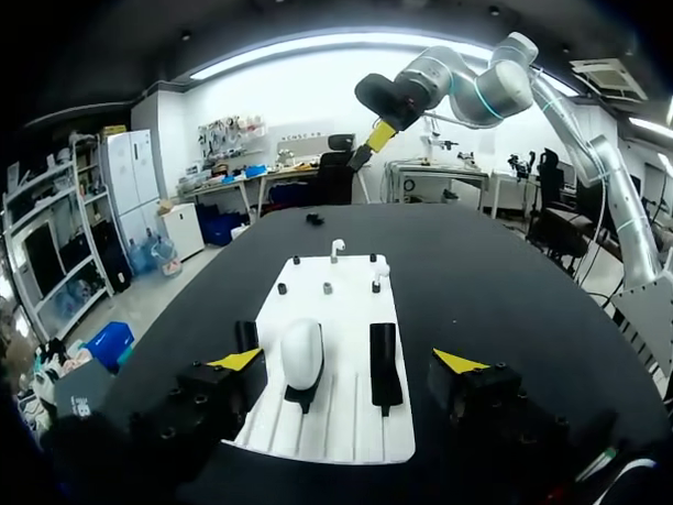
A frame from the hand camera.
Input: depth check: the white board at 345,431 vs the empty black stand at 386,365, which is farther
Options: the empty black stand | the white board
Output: the empty black stand
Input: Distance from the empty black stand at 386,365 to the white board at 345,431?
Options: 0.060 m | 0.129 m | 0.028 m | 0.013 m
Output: 0.060 m
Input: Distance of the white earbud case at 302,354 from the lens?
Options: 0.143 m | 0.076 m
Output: 0.143 m
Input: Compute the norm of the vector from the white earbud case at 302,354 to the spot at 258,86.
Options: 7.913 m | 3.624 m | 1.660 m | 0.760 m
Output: 3.624 m
